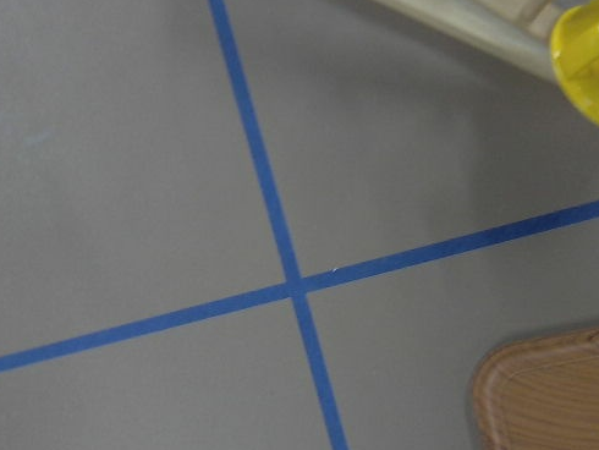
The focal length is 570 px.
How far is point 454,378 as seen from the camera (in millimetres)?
349

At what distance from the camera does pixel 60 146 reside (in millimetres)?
381

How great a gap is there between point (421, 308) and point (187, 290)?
150mm

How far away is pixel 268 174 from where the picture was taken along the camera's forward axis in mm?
365

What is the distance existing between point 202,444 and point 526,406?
202mm

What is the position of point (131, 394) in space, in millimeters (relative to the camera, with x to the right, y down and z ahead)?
(-111, 112, 370)

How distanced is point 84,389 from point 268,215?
0.168 metres

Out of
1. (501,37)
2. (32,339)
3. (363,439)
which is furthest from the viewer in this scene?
(32,339)

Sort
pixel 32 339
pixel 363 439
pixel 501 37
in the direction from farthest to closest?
pixel 32 339 > pixel 363 439 > pixel 501 37

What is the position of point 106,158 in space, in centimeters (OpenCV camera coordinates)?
(-12.8, -4.4, 37.7)

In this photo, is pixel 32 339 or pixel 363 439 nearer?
pixel 363 439

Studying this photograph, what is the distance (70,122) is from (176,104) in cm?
7.4

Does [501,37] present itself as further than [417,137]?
No

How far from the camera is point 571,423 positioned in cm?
32.7

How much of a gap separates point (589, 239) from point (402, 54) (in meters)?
0.161

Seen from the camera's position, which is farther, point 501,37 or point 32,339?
point 32,339

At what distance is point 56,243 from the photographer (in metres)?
0.379

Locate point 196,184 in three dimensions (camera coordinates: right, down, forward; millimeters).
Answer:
(-67, -27, 370)

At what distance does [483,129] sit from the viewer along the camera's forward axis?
351mm

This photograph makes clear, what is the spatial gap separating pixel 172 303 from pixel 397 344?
147 mm

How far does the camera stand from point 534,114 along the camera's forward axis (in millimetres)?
348

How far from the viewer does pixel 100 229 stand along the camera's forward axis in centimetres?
37.6

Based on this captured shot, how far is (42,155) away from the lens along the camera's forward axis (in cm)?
38.2
